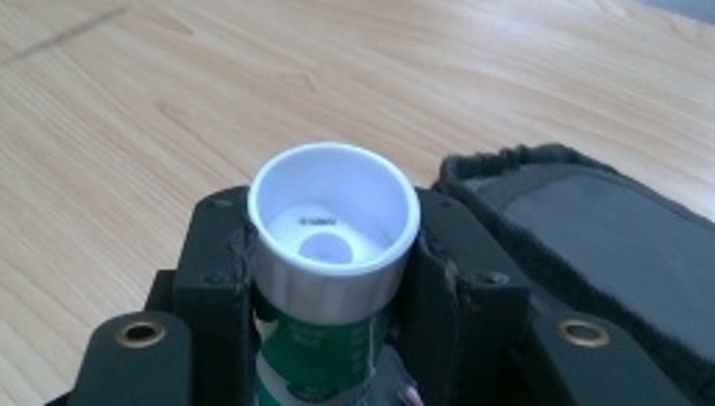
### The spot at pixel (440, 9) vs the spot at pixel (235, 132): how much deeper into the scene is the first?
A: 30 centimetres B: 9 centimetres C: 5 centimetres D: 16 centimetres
B: 9 centimetres

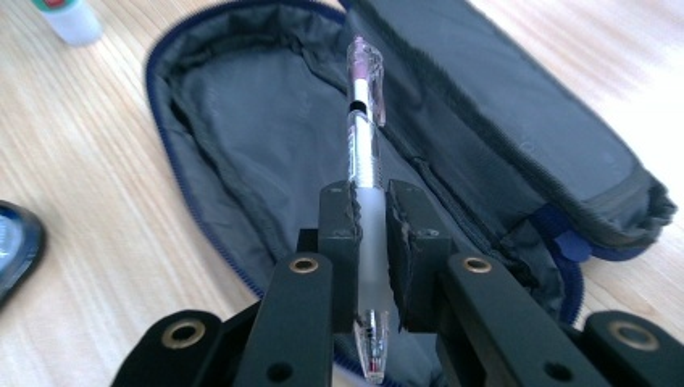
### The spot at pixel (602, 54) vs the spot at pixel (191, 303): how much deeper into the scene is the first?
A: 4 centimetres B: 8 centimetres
B: 8 centimetres

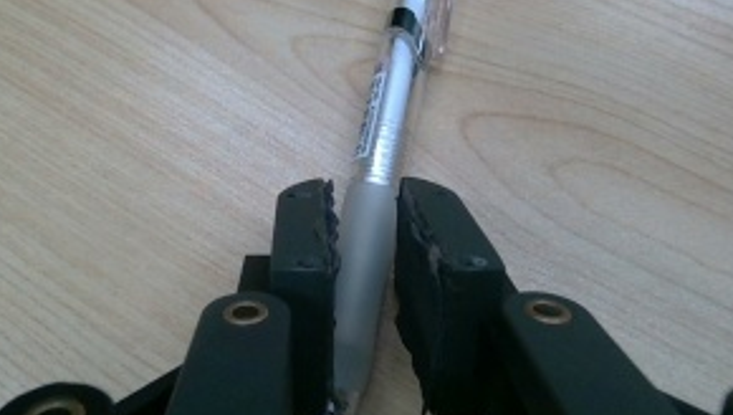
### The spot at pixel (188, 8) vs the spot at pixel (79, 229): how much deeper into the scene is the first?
2 centimetres

